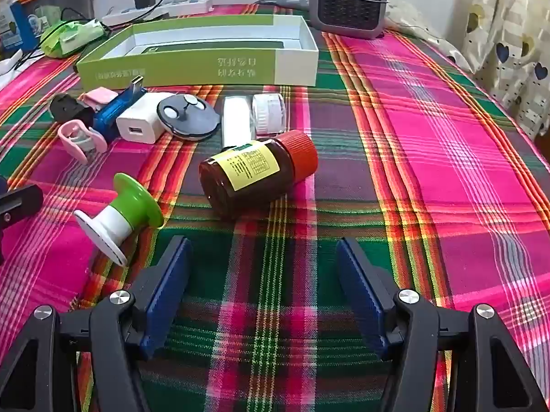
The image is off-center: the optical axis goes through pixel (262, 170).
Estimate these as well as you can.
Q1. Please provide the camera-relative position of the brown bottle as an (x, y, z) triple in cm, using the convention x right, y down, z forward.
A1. (-0.7, 0.2, 12.4)

